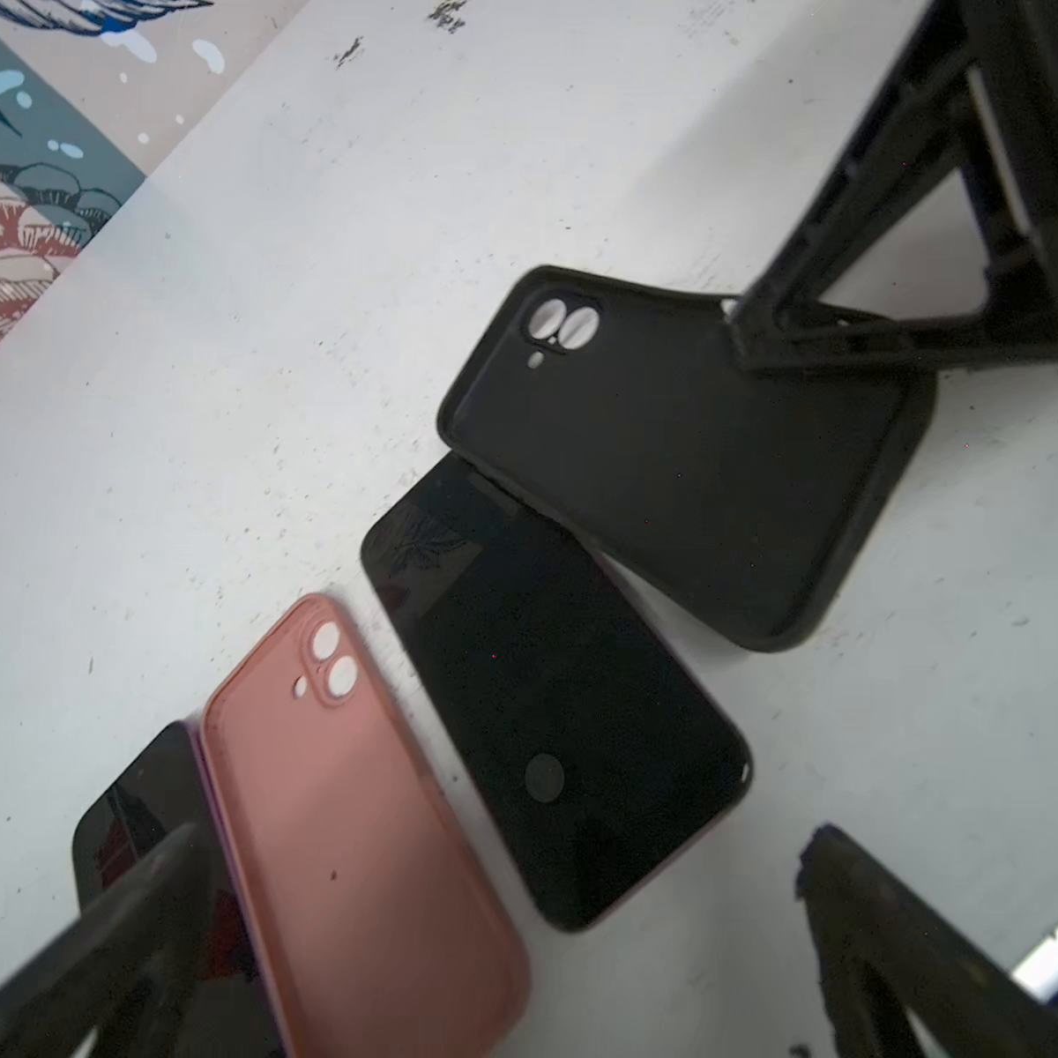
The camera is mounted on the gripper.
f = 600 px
With the pink case seen at (389,945) as the reference, the dark phone seen at (606,762) lies to the right in the picture.
For the pink case seen at (389,945) to get to the black phone case seen at (724,475), it must be dragged across the image to the right.
the on-screen vertical direction for getting the black phone case seen at (724,475) to the dark phone seen at (606,762) is down
For the pink case seen at (389,945) versus the black phone case seen at (724,475) in the camera frame, the vertical direction is down.
